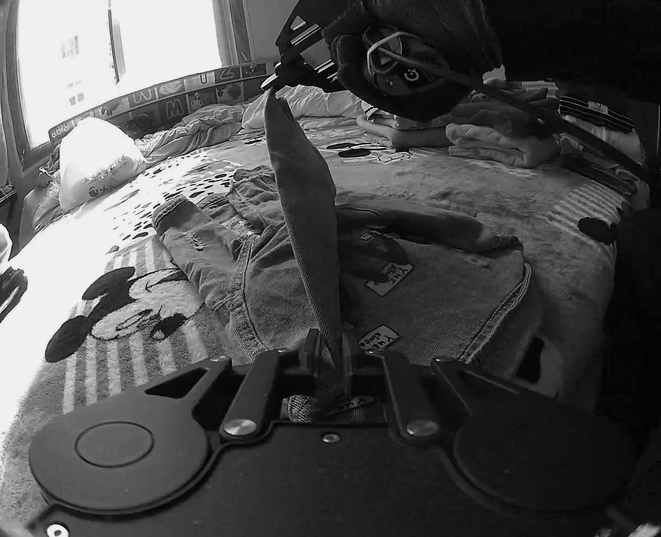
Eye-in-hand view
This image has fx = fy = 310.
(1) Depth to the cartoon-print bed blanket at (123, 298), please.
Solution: 24.5cm.
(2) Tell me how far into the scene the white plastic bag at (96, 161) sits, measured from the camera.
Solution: 82.4cm.
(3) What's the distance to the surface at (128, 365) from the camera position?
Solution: 17.3cm.
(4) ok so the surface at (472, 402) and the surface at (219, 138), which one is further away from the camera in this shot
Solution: The surface at (219, 138).
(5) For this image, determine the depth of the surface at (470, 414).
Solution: 6.0cm.
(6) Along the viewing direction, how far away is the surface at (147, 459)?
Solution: 4.4cm.
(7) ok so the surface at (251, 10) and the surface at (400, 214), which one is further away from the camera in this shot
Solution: The surface at (251, 10).
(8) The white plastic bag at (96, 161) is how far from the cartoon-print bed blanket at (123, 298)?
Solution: 96.0cm.
